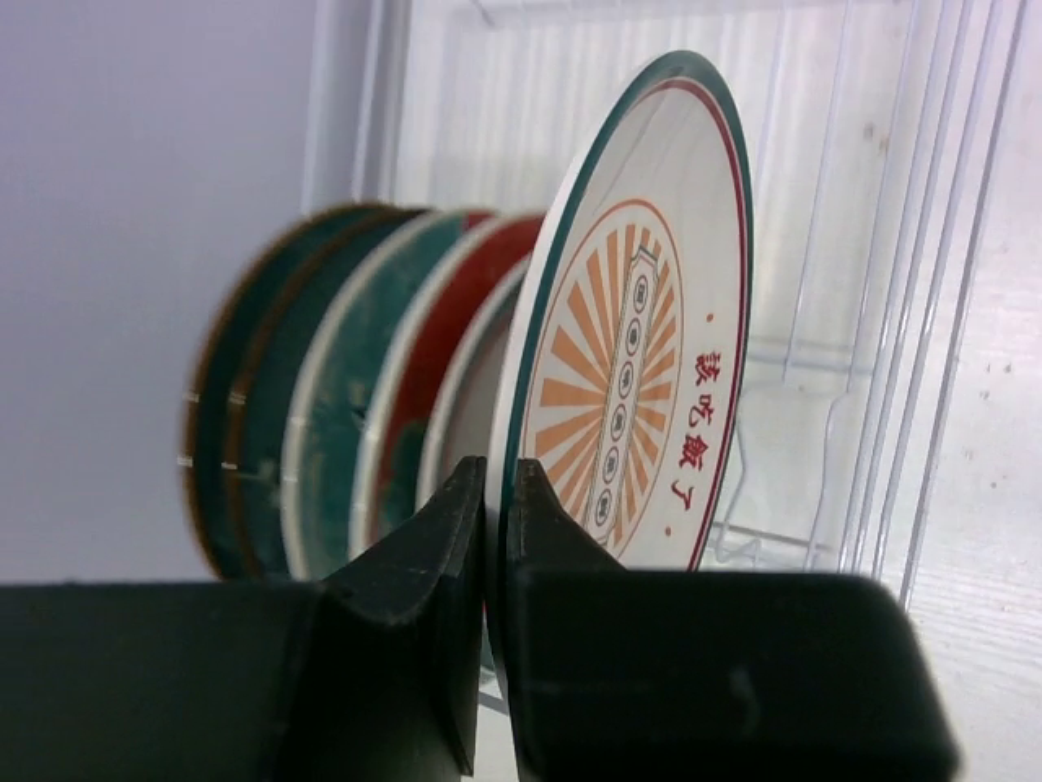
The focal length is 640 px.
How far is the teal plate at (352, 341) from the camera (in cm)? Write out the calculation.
True size: about 13.6 cm
Opposite edges: (286, 553), (428, 215)
Size in pixels = sqrt((428 - 286)^2 + (553 - 215)^2) = 367 px
Depth = focal length * true size / size in pixels = 640 * 13.6 / 367 = 23.7 cm
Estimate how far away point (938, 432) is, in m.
0.323
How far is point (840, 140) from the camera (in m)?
0.334
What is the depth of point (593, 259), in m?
0.167
